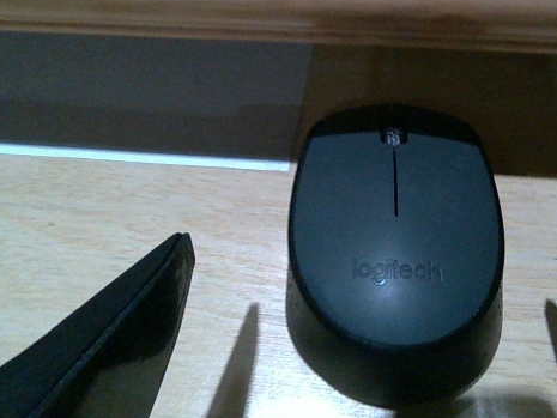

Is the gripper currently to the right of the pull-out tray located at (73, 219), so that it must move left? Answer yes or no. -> Yes
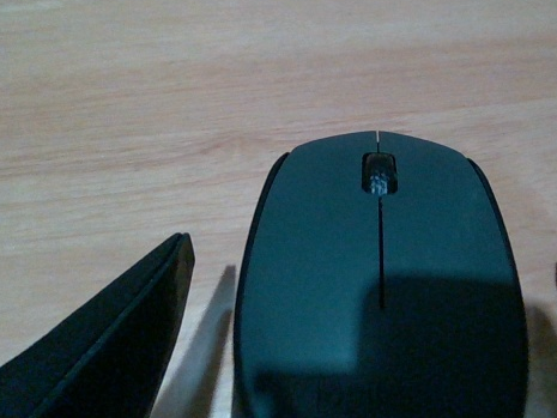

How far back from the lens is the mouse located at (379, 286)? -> 87 mm
